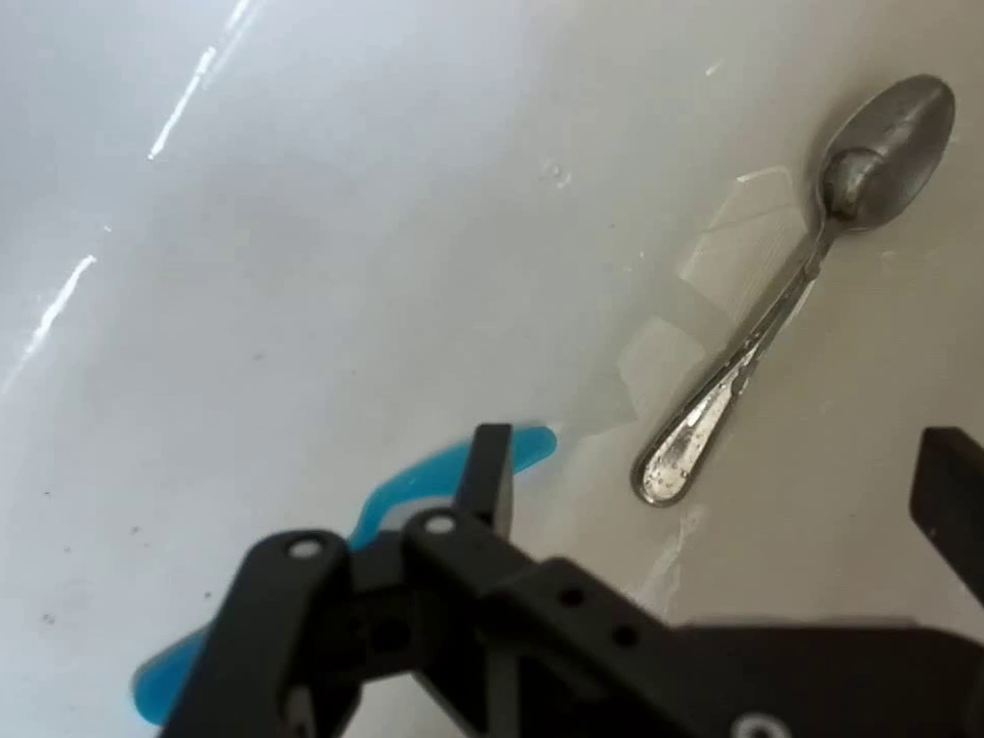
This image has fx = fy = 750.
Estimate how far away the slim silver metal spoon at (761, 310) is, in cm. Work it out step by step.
True span: about 19.2 cm
Edge pixels: (630, 481), (941, 80)
Span in the image = sqrt((941 - 630)^2 + (481 - 80)^2) = 507 px
Distance = focal length * true span / span in the image = 750 * 19.2 / 507 = 28.4 cm
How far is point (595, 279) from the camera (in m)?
0.29
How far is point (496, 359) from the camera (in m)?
0.28
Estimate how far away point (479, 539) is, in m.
0.11
